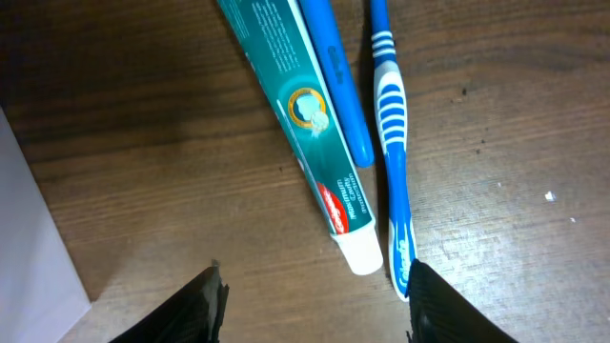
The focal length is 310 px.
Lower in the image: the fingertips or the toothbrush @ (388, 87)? In the image, the fingertips appear lower than the toothbrush @ (388, 87).
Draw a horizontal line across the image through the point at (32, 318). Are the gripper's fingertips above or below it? The gripper's fingertips appear above the point at (32, 318) in the image.
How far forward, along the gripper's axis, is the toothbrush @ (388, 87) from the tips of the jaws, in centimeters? 5.6 centimeters along the approach axis.
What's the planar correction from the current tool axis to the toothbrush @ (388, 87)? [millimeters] Shift 35 millimeters right and 50 millimeters up.
